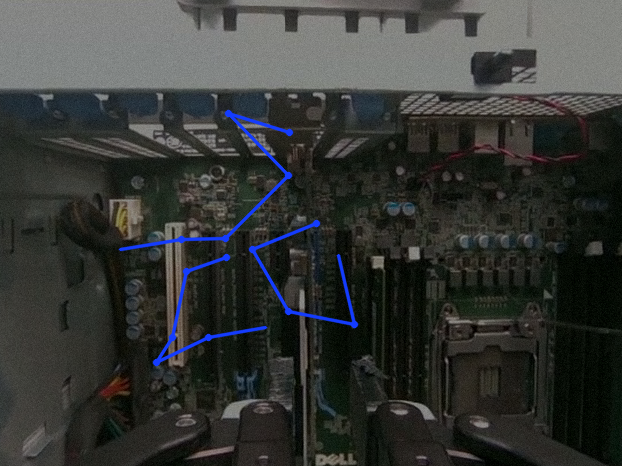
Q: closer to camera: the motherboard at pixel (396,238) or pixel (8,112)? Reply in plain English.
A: Of the motherboard at pixel (396,238) and pixel (8,112), nearest the camera position is pixel (8,112).
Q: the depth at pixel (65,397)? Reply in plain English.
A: Pixel (65,397) is at a depth of 21.8 centimeters.
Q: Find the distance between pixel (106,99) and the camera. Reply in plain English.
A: Measured from the camera, pixel (106,99) is 16.5 centimeters away.
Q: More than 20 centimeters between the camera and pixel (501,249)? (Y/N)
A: Y.
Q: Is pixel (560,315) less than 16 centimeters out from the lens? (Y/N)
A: N.
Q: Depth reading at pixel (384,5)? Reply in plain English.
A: Looking through the camera, pixel (384,5) is about 29.3 centimeters away.
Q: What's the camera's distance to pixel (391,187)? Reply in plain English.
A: Measured from the camera, pixel (391,187) is 28.4 centimeters away.
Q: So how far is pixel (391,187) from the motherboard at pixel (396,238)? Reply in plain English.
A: A string stretched from pixel (391,187) to the motherboard at pixel (396,238) would measure 3.2 centimeters.
